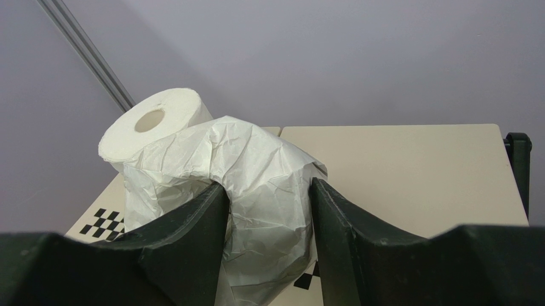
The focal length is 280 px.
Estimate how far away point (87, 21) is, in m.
0.591
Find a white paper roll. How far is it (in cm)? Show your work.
Location: (173, 109)
Edges: (100, 155), (199, 96)
Apparent size = sqrt((199 - 100)^2 + (155 - 96)^2) = 115 px
Actual size: about 10.7 cm
Depth = focal length * actual size / apparent size = 280 * 10.7 / 115 = 26.1 cm
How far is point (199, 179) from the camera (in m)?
0.132
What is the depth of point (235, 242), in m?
0.124
